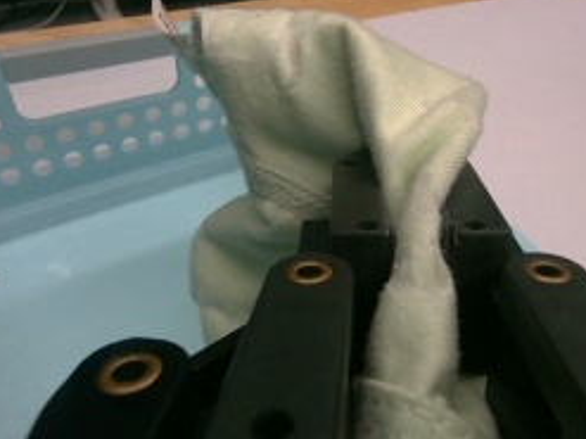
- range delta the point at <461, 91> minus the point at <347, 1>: -0.452 m
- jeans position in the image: No jeans in this image
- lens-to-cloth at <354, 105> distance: 0.105 m
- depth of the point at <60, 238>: 0.283 m
